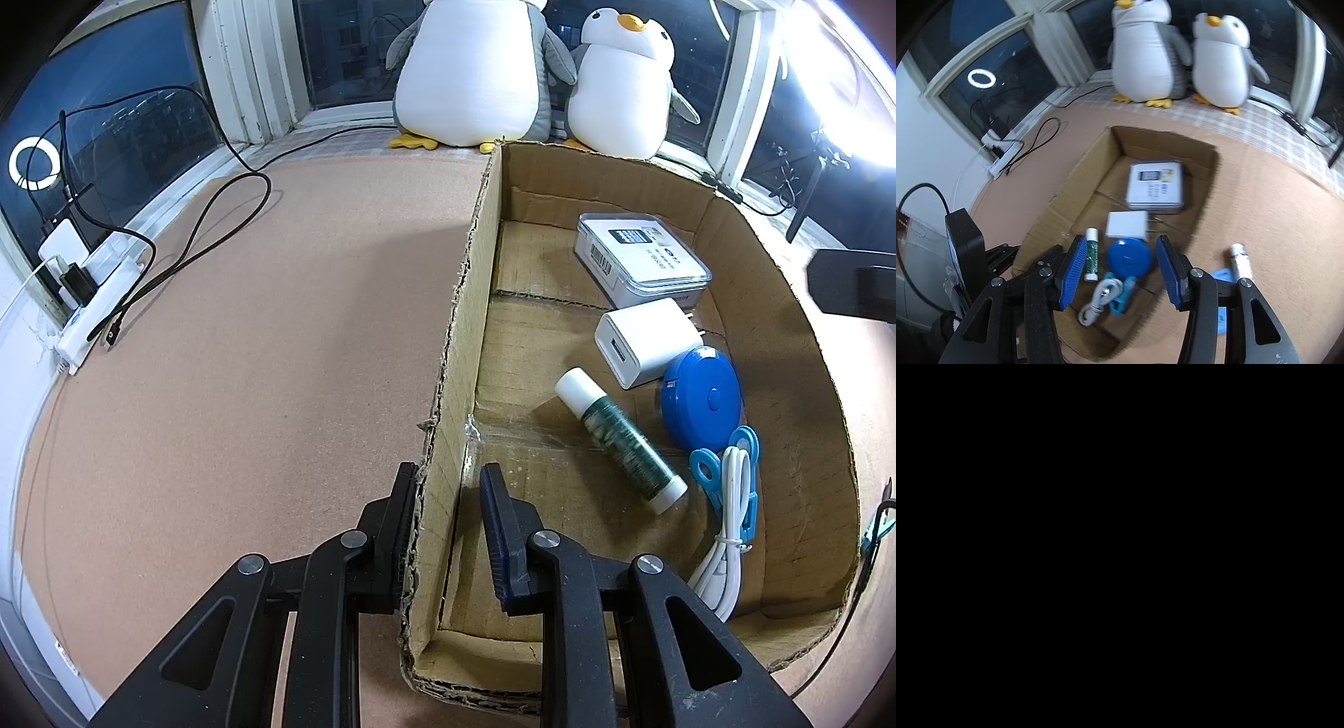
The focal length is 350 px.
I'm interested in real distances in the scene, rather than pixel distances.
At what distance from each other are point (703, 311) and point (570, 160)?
0.130 metres

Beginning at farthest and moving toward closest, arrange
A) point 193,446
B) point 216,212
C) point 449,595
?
1. point 216,212
2. point 193,446
3. point 449,595

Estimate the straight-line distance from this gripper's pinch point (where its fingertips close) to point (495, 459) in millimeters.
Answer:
20

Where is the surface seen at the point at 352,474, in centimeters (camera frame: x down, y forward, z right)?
(3.9, 13.8, -4.1)

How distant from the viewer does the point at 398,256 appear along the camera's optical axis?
8.25 inches

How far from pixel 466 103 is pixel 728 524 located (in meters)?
0.387

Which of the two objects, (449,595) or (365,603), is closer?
(365,603)

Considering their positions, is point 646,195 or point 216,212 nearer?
point 646,195

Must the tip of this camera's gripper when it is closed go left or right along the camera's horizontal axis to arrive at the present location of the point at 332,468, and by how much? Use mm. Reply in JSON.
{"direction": "left", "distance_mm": 50}

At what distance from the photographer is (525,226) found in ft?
0.709

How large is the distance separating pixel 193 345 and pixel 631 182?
30.9 cm

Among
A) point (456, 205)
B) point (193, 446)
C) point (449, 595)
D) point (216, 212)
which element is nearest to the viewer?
point (449, 595)

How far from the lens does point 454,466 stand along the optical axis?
0.360 ft

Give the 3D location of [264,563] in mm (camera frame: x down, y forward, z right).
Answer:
(43, 64, -44)

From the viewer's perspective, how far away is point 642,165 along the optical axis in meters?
0.169

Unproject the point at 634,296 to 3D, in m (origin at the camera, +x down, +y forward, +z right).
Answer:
(-0.044, 0.155, 0.095)

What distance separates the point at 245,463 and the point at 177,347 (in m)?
0.112

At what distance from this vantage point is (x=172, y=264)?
0.232m

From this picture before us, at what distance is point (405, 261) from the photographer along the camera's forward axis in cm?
20.6

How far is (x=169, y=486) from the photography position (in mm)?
131

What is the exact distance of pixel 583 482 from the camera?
126 mm

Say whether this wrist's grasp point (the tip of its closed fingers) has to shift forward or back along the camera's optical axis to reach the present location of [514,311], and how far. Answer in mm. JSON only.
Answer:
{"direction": "forward", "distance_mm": 48}

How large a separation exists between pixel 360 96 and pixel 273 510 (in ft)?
1.891

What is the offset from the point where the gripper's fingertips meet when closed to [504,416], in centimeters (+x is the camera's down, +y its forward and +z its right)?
(-2.0, 1.6, 2.4)

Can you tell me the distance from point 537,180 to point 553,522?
20.5cm

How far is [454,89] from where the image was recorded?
25.5 centimetres

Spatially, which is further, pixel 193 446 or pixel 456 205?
pixel 456 205
